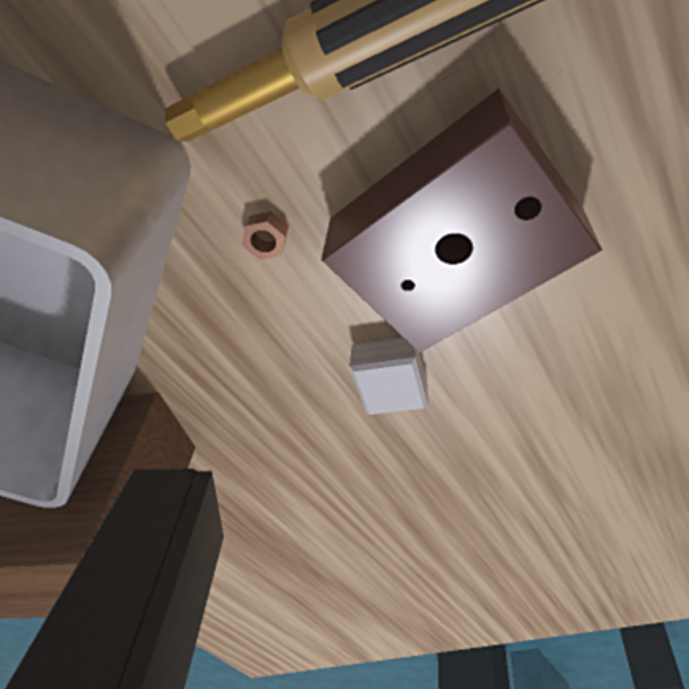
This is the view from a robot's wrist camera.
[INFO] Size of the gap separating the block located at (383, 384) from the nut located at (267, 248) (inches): 1.9
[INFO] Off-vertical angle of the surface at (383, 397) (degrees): 90
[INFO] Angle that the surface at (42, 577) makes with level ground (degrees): 0
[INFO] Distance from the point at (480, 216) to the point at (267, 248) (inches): 2.8
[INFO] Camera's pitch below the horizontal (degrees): 47
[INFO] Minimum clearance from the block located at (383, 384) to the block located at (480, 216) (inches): 0.5
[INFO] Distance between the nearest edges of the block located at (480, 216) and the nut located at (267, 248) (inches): 0.5
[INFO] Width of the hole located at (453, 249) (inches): 0.4
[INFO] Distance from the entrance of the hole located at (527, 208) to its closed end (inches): 0.3
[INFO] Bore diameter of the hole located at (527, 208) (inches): 0.3
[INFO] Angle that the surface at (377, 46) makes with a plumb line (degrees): 81
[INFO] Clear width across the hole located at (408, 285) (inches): 0.2
